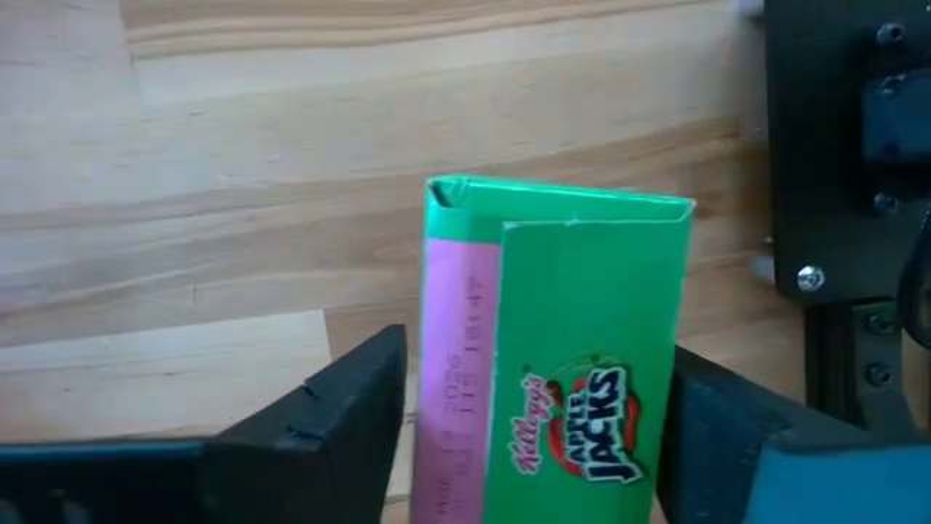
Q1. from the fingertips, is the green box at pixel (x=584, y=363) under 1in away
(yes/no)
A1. No.

